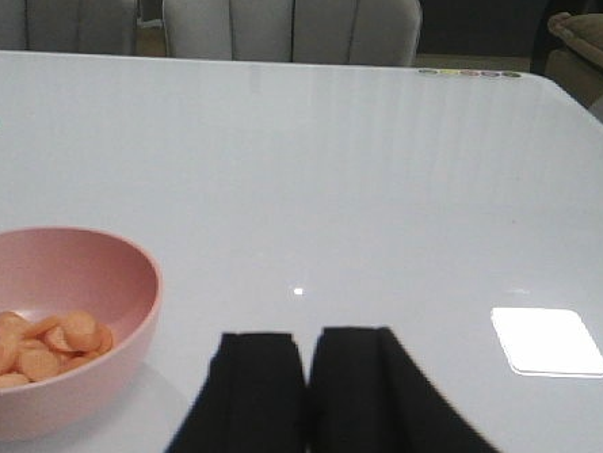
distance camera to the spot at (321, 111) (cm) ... 74
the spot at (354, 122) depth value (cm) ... 71
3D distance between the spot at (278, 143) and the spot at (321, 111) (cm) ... 11
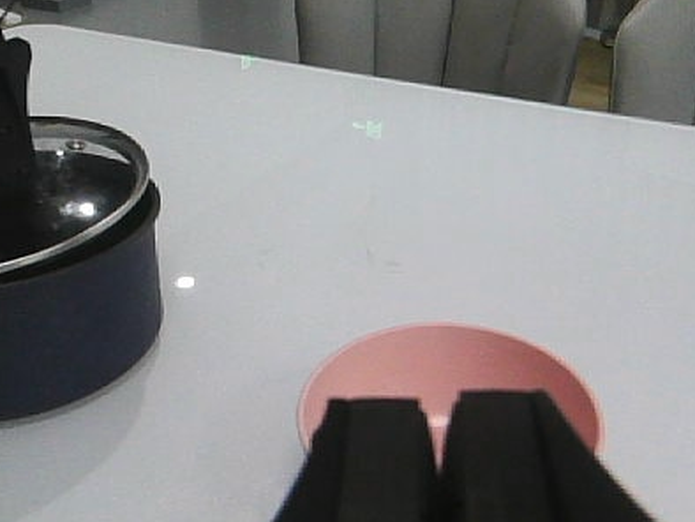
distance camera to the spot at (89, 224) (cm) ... 46
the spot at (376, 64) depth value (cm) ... 146
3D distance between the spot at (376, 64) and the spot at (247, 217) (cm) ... 85
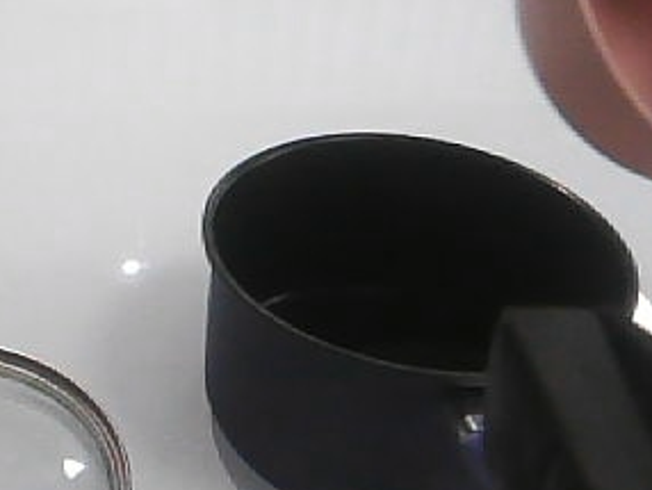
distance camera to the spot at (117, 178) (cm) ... 63
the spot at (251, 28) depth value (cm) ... 83
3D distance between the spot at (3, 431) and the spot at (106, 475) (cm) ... 5
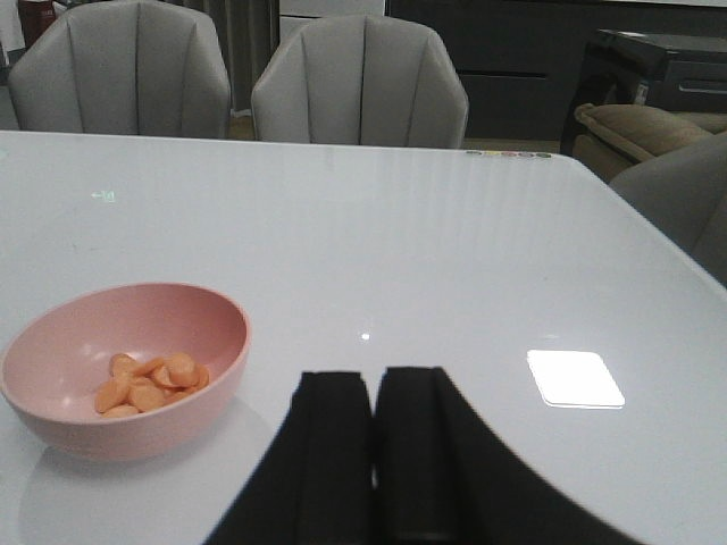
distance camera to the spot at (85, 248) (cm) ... 55
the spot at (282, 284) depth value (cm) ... 50
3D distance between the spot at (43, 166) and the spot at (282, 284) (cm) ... 45
